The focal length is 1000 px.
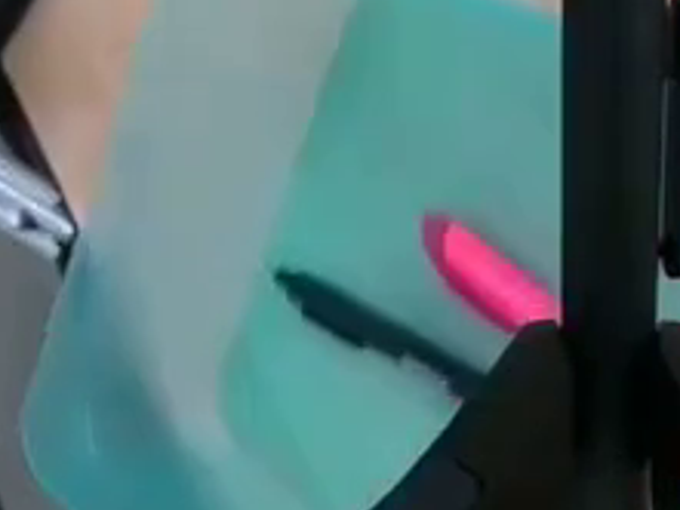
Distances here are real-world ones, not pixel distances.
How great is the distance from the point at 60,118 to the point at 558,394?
414 mm

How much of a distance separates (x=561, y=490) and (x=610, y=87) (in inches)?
1.55

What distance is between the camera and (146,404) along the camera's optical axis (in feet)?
1.191

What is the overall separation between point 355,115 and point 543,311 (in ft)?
0.329

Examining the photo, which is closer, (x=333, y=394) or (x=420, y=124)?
(x=420, y=124)

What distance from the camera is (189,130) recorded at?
0.323 meters

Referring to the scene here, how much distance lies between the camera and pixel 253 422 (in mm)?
363

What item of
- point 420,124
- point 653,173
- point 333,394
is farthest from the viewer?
point 333,394

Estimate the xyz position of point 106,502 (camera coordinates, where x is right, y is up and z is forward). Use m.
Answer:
(-0.069, -0.075, 0.328)

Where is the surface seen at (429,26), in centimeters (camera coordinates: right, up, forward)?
(2.9, 7.3, 31.3)

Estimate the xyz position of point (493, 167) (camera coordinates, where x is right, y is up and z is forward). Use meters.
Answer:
(0.046, 0.026, 0.294)

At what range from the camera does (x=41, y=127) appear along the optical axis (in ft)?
1.567

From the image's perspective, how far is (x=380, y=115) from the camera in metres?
0.327

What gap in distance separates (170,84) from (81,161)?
15.3cm

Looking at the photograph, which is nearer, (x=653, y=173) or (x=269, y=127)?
(x=653, y=173)

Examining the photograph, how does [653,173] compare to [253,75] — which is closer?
[653,173]

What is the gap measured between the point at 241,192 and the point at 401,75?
0.069m

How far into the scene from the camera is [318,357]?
0.343 metres

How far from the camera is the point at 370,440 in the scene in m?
0.324

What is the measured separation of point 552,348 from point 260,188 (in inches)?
10.26

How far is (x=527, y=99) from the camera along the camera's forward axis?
0.937 feet

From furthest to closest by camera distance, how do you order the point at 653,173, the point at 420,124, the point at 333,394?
the point at 333,394, the point at 420,124, the point at 653,173

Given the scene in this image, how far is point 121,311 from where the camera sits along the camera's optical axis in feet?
1.115
